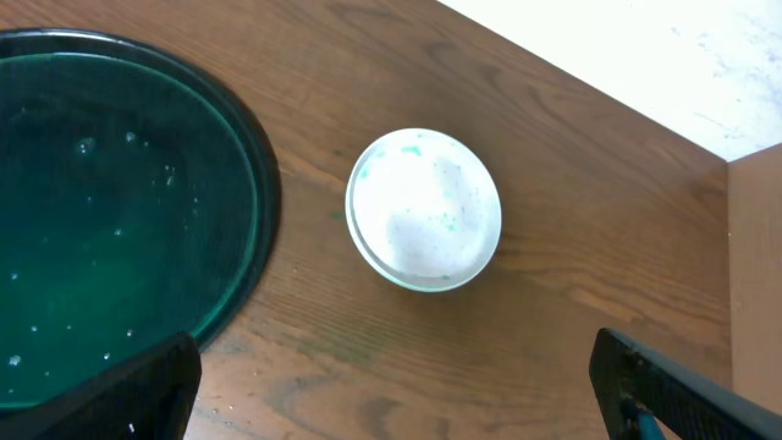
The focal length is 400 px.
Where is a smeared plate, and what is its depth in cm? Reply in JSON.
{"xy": [422, 197], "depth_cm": 46.4}
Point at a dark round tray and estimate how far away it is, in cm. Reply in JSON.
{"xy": [139, 179], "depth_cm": 38.3}
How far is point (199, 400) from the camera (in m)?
0.347
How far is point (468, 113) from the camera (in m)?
0.538
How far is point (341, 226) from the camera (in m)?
0.435
